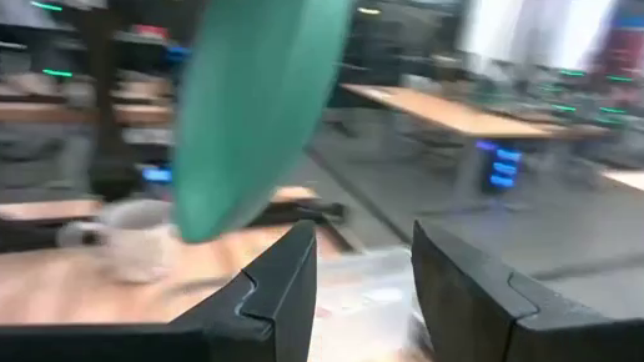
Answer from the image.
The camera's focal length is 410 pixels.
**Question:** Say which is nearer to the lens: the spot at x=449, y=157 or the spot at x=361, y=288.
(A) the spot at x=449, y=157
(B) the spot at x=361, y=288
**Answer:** B

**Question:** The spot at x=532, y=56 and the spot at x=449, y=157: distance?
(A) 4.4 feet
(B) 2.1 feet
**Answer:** A

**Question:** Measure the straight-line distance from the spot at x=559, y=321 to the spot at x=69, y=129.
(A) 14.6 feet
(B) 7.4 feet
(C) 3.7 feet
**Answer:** B

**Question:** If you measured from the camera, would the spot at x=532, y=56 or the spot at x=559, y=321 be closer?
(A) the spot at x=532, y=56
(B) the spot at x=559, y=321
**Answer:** B

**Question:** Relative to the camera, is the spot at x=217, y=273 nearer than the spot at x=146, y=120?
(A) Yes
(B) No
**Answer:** A

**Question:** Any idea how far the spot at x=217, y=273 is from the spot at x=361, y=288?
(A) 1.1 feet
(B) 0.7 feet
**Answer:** A

